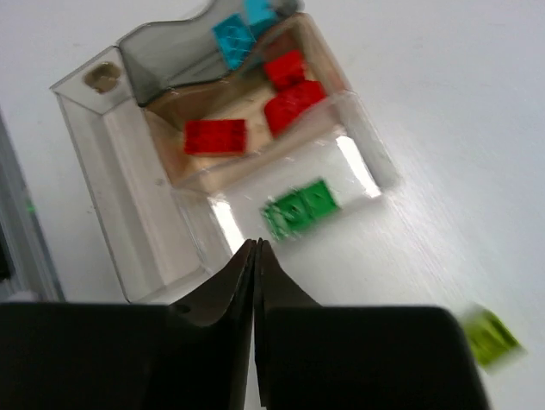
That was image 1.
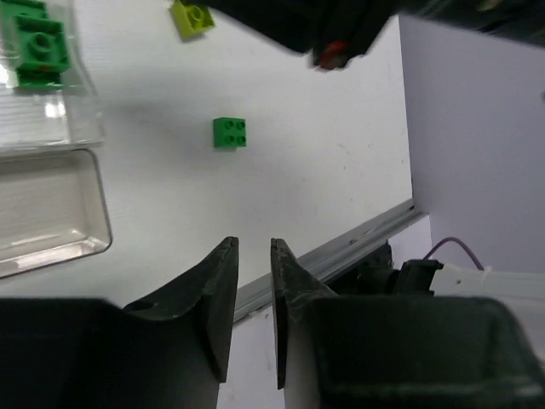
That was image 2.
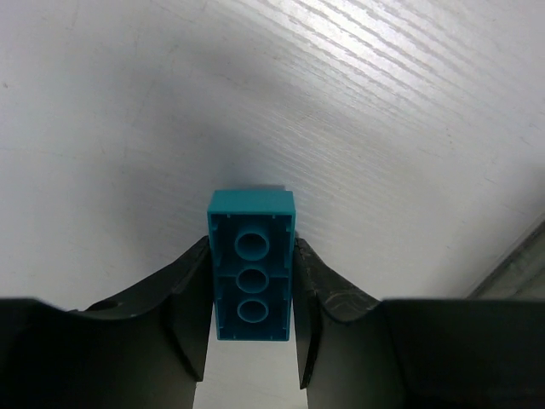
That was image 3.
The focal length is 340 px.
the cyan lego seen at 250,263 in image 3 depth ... 5.0 inches
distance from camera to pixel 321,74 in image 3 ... 4.8 inches
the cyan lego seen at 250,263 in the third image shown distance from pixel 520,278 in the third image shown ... 5.2 inches
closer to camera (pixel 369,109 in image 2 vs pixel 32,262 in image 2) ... pixel 32,262 in image 2
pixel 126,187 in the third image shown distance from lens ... 5.4 inches
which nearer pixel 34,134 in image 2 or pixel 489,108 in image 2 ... pixel 34,134 in image 2
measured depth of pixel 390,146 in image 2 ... 25.3 inches
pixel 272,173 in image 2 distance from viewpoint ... 17.3 inches
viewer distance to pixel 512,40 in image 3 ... 4.7 inches
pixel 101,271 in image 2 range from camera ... 12.0 inches
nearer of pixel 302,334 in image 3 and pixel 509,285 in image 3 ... pixel 302,334 in image 3
